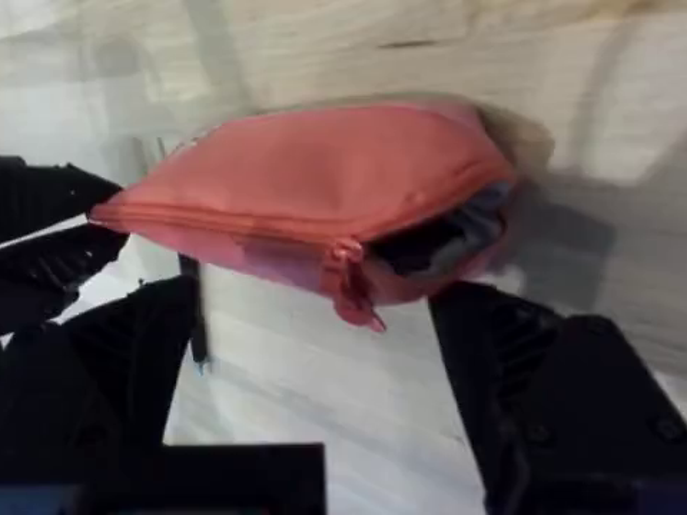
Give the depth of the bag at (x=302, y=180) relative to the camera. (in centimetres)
20.7 cm
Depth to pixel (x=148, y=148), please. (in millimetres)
394 mm
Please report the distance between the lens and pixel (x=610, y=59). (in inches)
7.7 in
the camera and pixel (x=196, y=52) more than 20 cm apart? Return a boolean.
true
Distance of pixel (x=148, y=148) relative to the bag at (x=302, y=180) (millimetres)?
237 mm
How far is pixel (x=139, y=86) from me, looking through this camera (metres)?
0.374 m
